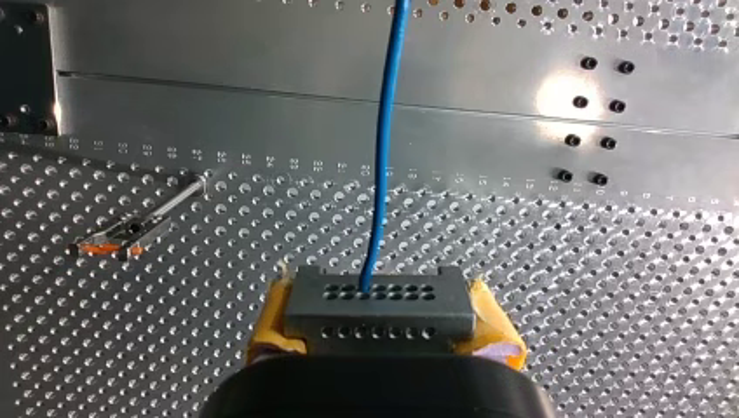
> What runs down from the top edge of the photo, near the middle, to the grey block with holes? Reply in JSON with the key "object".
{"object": "cable"}
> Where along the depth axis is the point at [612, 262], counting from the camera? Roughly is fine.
around 47 cm
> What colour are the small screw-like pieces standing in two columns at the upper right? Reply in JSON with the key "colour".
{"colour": "black"}
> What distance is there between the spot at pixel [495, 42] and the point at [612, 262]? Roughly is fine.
around 22 cm
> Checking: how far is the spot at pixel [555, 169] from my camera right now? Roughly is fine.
around 44 cm
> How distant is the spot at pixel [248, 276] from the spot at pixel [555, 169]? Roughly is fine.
around 28 cm
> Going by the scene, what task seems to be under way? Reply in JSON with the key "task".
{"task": "handling a cable with the gripper, perhaps inserting or routing it"}
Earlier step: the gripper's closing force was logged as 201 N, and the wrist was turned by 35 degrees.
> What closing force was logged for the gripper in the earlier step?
The gripper's closing force was logged as 201 N.
